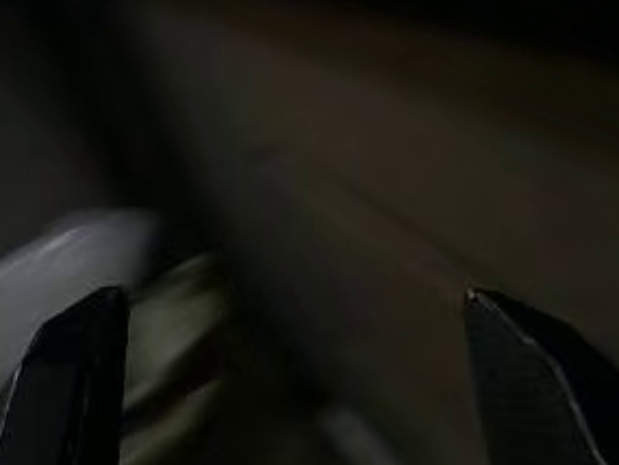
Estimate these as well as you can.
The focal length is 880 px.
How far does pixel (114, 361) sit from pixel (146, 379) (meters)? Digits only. 0.974
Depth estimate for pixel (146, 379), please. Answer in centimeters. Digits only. 104.1
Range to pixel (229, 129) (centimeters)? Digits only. 78.0
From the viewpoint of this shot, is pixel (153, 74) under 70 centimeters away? No
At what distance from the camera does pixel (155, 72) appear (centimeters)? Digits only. 90.4
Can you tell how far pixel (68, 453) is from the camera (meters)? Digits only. 0.077
